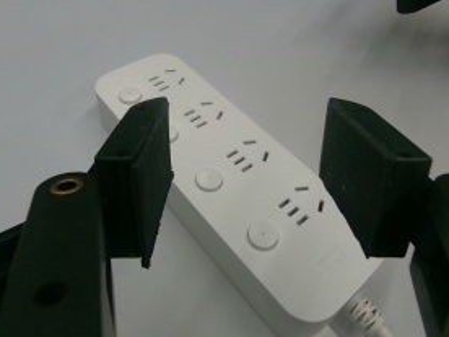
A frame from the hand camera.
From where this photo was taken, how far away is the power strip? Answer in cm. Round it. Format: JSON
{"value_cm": 18}

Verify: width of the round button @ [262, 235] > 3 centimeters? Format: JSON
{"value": false}

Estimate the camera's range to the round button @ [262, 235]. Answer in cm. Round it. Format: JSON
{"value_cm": 17}

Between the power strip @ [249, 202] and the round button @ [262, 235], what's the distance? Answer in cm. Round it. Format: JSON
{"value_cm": 2}

